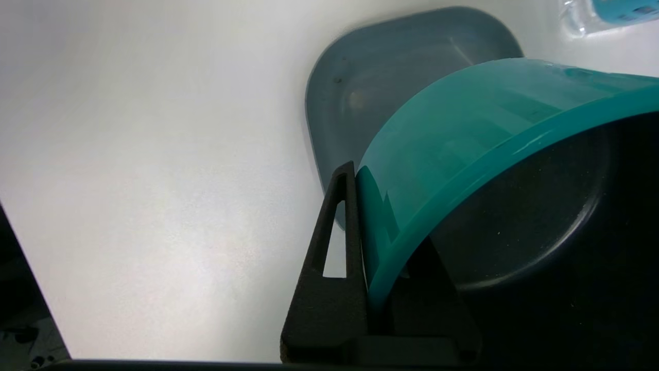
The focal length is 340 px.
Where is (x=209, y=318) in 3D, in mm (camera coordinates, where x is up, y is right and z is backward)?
(-91, -85, -232)

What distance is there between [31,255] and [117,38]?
0.491ft

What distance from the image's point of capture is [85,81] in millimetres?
202

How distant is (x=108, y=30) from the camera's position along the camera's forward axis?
7.82 inches

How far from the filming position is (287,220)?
0.741 feet

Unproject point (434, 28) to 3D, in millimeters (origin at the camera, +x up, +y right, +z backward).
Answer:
(96, 62, -200)

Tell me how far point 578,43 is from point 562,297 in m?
0.204

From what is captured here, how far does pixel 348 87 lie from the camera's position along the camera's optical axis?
0.206m

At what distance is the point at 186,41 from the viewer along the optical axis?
8.01 inches

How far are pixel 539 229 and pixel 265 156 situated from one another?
160 mm

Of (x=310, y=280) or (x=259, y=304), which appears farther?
(x=259, y=304)

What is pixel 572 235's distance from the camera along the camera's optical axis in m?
0.106

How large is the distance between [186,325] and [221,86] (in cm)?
16.4

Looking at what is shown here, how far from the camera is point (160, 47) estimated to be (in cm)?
20.3

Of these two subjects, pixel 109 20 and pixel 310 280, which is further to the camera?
pixel 109 20

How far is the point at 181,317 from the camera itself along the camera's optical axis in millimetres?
230
